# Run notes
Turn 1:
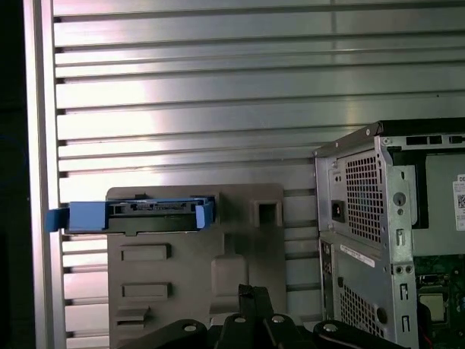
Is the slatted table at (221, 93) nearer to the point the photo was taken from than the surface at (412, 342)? No.
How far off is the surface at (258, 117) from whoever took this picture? It's 15.1 in away.
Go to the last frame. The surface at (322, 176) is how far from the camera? The camera is 14.5 in from the surface at (322, 176).
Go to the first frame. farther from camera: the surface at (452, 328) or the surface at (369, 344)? the surface at (452, 328)
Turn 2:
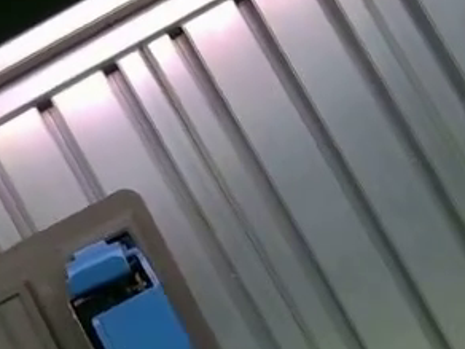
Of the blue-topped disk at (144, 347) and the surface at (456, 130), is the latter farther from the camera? Yes.
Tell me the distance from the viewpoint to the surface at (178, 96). The surface at (178, 96) sits about 13.2 in away.
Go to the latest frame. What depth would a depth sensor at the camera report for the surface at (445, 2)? Maybe 14.3 in.
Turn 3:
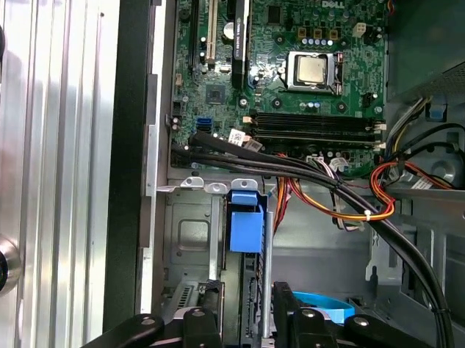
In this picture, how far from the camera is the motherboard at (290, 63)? The depth is 13.1 in.
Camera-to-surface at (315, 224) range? The surface at (315, 224) sits about 13.7 in away.
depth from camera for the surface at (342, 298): 13.6 in from the camera.
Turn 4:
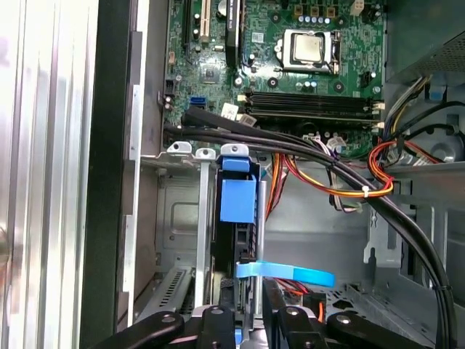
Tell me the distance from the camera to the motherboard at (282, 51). 12.5 in from the camera.
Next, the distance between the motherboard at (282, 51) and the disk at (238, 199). It comes to 8.5 in.
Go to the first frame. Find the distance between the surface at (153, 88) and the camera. Depth: 15.1 in.
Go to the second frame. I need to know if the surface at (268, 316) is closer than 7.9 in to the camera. No.
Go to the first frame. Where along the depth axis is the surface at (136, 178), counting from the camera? Depth: 14.9 in.
